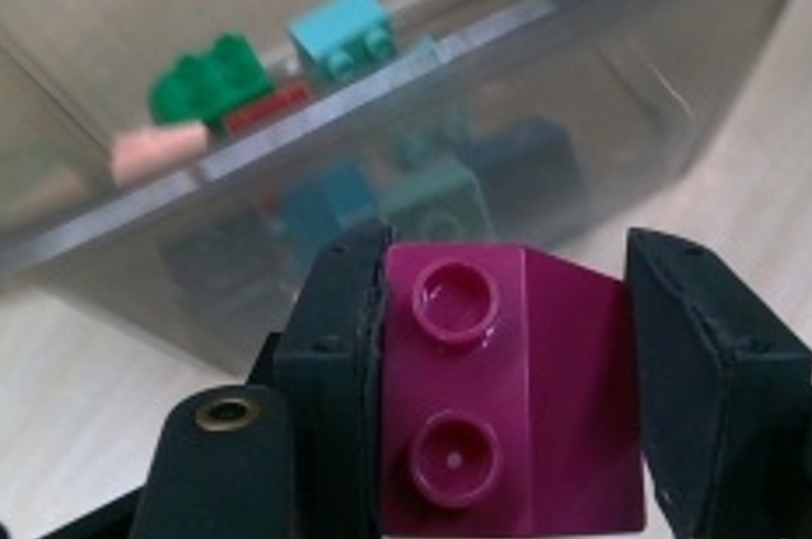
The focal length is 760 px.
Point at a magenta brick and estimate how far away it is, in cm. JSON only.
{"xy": [512, 463], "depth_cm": 8.7}
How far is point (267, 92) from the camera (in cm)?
27.8
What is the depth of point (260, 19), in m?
0.324
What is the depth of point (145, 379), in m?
0.256
